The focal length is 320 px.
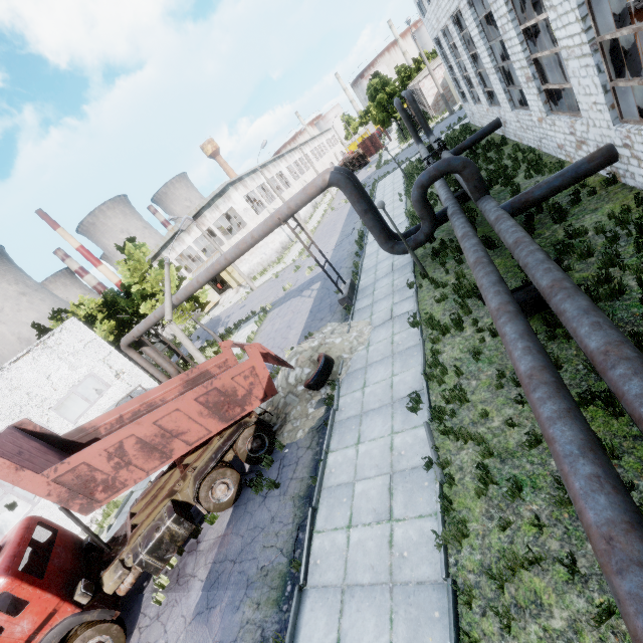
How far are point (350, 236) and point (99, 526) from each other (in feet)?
74.9

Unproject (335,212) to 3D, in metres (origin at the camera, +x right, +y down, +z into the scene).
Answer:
(1.65, -13.22, 39.00)

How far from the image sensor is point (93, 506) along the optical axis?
7727 millimetres

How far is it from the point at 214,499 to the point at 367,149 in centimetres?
6395

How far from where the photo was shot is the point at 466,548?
5176mm

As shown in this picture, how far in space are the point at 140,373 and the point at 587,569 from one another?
843 inches

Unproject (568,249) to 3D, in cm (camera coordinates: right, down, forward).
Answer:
(670, -195, 873)

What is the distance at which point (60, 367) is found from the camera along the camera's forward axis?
1669 cm

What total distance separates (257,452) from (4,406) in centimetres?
1283

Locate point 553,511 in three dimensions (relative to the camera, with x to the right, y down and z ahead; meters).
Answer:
(3.47, 2.85, 4.82)

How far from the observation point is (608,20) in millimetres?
7805

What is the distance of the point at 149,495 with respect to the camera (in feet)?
33.7

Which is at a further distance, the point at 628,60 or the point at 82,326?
the point at 82,326

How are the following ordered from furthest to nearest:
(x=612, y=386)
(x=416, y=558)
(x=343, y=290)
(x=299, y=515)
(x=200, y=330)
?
1. (x=200, y=330)
2. (x=343, y=290)
3. (x=299, y=515)
4. (x=416, y=558)
5. (x=612, y=386)

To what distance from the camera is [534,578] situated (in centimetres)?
442

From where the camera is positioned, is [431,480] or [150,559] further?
[150,559]

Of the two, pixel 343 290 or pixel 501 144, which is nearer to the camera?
pixel 343 290

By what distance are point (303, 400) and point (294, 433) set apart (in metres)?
1.19

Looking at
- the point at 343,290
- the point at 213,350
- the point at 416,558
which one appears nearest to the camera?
the point at 416,558

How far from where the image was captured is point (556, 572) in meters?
4.33

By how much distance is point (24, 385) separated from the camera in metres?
15.2

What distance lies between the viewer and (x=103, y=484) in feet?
25.8

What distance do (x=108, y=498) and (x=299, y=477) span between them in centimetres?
473
